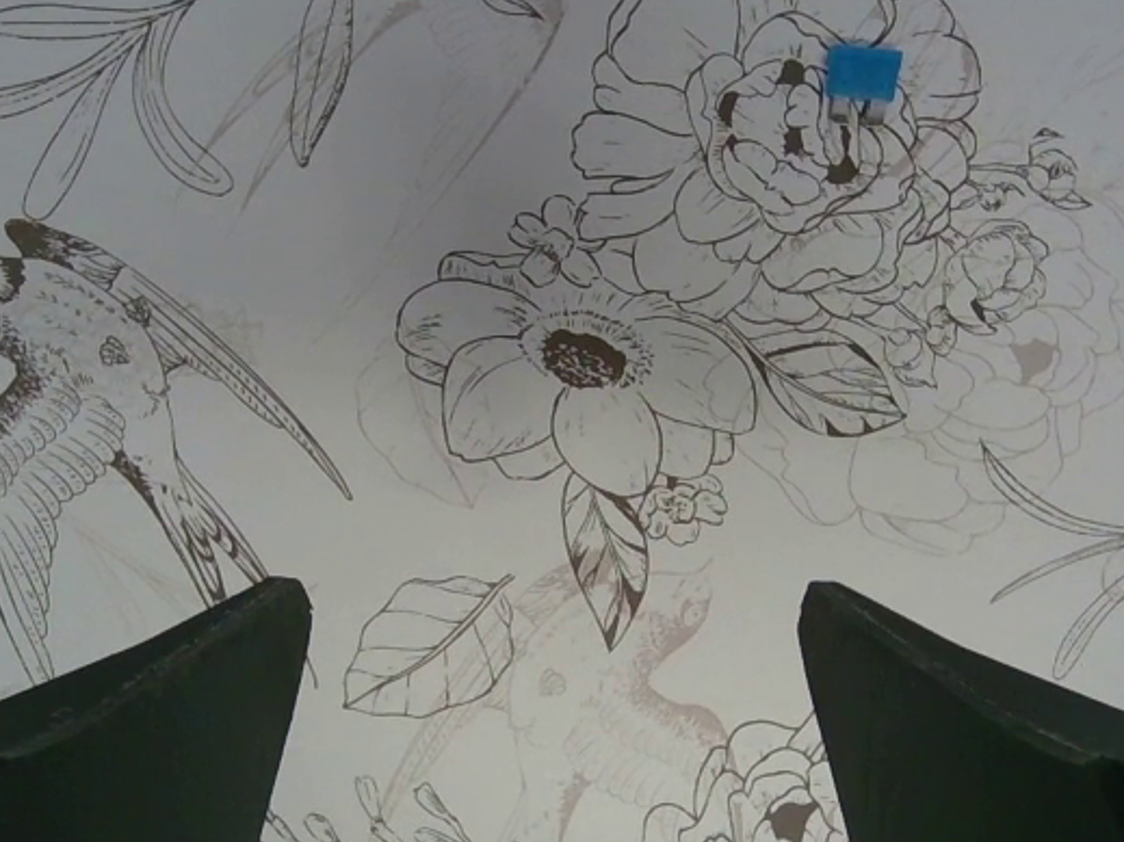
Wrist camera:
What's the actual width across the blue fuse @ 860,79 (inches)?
0.7 inches
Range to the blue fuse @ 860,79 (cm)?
22.2 centimeters
